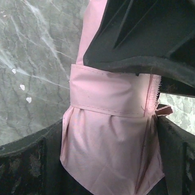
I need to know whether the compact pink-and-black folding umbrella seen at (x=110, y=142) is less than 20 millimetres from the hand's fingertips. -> No.
